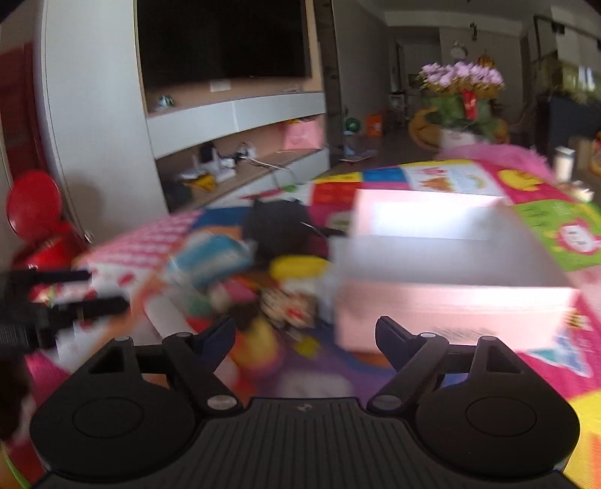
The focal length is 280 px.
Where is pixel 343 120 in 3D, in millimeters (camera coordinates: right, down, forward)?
(393, -1341, 2577)

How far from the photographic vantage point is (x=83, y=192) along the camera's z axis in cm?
83.0

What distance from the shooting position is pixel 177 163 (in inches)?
57.76

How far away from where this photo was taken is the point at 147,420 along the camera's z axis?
45 millimetres

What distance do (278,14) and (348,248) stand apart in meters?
2.259

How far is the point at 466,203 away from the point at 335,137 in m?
2.468

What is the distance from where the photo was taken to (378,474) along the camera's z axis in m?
0.036

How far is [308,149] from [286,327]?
2230 mm

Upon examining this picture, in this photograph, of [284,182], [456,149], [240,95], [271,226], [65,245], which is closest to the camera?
[271,226]

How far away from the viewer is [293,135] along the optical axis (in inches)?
87.27

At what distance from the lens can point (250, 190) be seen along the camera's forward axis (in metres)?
1.676

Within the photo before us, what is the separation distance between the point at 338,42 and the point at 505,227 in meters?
2.818

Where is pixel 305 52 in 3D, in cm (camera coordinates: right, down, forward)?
(0.7, -171.9, 194.7)

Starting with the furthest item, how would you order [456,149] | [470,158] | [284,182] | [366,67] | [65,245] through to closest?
[366,67], [284,182], [456,149], [470,158], [65,245]

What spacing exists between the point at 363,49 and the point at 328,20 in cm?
174.1

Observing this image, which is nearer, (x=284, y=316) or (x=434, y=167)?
(x=284, y=316)

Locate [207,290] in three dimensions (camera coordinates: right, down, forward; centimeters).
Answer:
(-9.3, 3.6, 25.9)

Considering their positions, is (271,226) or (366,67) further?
(366,67)

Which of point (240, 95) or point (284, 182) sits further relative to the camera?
point (284, 182)

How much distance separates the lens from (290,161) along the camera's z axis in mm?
1975

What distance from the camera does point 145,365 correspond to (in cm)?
7.7

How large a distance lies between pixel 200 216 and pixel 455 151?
78.4 cm

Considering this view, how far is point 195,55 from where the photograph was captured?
1.176 metres
